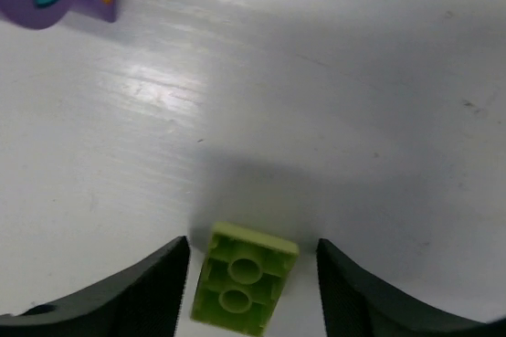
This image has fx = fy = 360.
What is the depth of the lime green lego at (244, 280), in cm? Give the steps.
True size ≈ 3.2 cm
Edges: (202, 268), (280, 291)
Apparent size = √((280 - 202)² + (291 - 268)²) = 81 px
Depth = focal length × true size / apparent size = 360 × 3.2 / 81 = 14.2 cm
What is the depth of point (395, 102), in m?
0.119
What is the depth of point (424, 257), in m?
0.147
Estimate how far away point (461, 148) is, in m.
0.124
